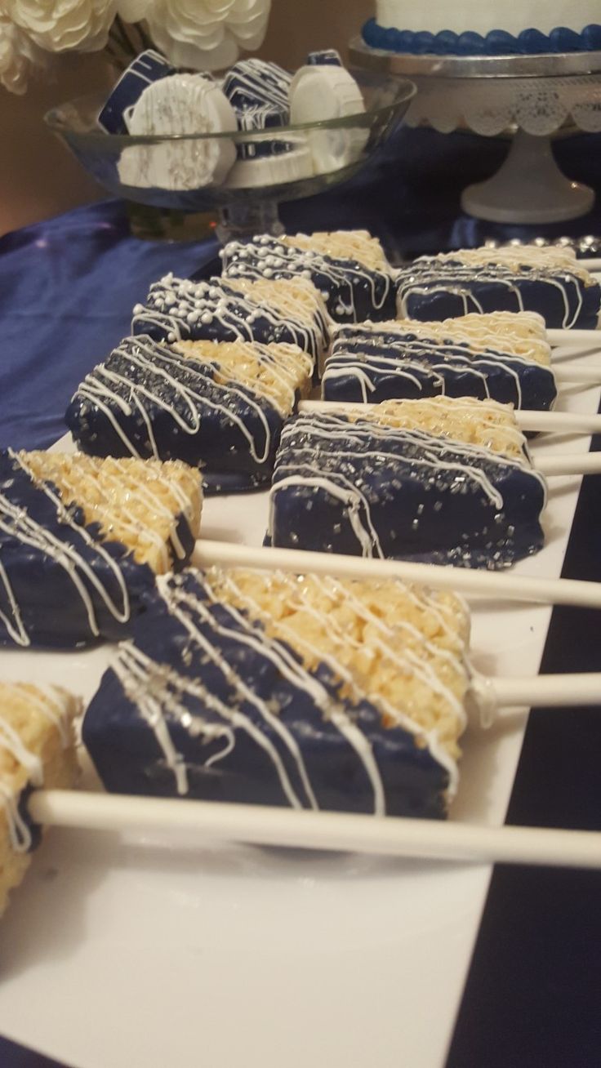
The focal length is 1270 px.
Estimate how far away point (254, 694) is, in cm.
38.7
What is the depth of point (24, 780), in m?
0.373
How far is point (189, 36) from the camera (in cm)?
67.9
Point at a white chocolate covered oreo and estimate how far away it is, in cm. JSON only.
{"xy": [180, 118], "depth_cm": 63.6}
